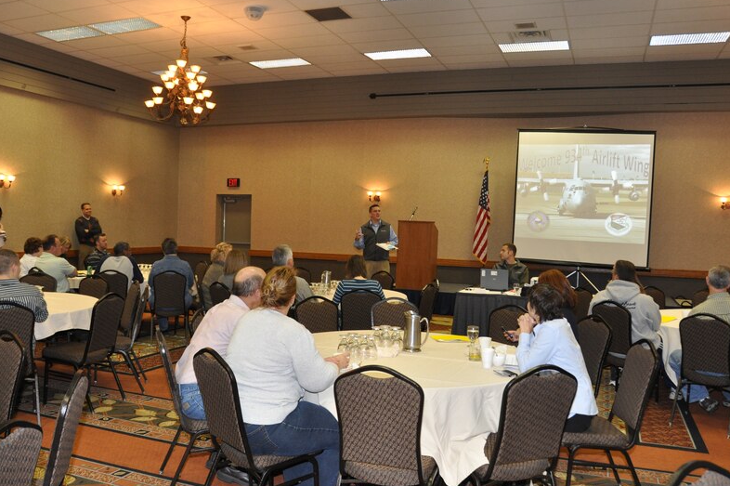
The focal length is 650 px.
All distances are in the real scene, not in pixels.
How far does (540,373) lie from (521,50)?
26.6ft

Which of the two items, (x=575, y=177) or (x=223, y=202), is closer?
(x=575, y=177)

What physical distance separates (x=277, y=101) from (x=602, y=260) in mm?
7096

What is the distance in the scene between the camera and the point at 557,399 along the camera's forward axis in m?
3.11

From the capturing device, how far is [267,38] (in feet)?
33.1

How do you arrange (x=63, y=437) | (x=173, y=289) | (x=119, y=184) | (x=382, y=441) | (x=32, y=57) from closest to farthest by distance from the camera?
(x=63, y=437) → (x=382, y=441) → (x=173, y=289) → (x=32, y=57) → (x=119, y=184)

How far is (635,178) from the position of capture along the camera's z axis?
427 inches

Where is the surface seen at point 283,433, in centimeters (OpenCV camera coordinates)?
(-40, 93, 317)

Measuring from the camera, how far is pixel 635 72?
35.4 feet

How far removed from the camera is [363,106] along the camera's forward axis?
41.7 feet

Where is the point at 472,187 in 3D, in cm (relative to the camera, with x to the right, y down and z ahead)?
(201, -104, 1218)

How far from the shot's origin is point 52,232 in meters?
11.8

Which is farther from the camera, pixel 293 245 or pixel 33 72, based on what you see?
pixel 293 245

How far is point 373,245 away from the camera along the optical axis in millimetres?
10453

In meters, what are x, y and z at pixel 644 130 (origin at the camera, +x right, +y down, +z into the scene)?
(4.69, -1.89, 10.96)

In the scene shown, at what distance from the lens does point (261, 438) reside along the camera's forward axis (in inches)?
124

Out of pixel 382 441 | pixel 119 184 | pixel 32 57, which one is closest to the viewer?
pixel 382 441

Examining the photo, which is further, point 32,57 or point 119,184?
point 119,184

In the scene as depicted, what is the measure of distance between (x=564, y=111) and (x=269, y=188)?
6253 mm

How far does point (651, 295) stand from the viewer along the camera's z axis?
852 cm

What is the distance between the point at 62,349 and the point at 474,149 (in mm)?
8644

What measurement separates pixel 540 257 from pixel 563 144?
2.00 meters

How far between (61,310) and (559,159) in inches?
335
